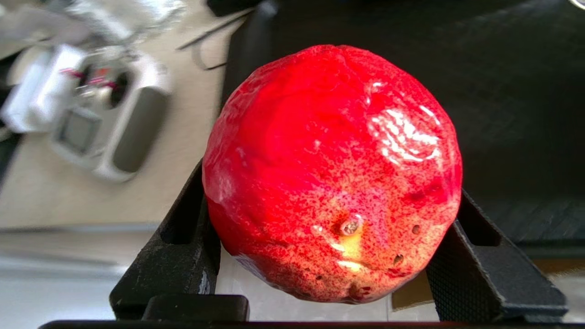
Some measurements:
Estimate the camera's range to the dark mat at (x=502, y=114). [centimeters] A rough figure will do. 22 centimeters
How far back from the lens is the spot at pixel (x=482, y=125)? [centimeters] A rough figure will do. 23 centimeters
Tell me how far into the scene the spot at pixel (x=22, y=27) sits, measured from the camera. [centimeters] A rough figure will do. 43 centimeters
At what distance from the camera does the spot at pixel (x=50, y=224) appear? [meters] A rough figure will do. 0.37 meters
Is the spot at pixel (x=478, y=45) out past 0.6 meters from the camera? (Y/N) N
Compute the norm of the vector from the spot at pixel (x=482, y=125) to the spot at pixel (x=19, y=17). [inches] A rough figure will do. 23 inches
